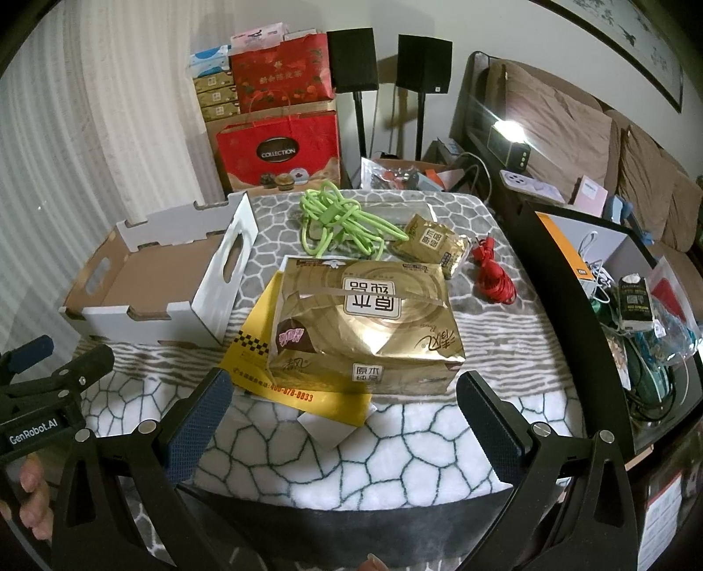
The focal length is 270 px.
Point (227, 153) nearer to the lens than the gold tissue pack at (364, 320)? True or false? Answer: false
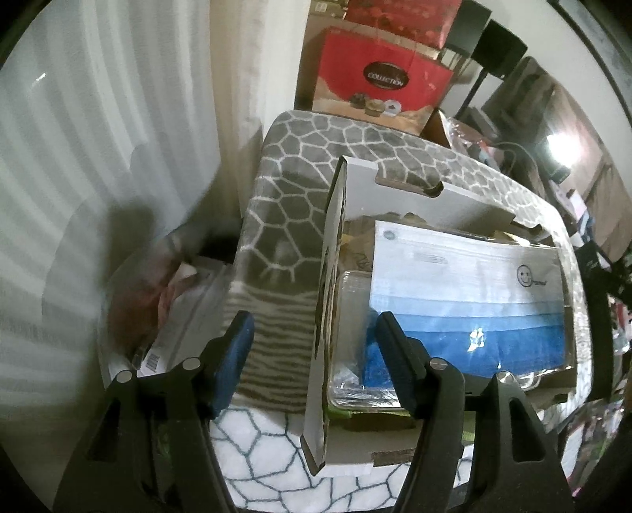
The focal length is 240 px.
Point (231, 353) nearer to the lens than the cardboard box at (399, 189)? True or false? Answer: true
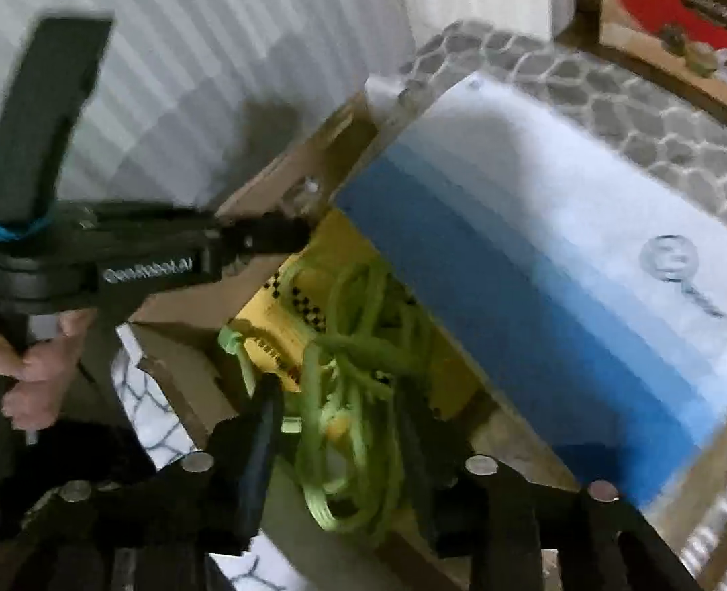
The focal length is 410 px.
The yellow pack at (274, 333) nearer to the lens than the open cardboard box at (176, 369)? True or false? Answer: false
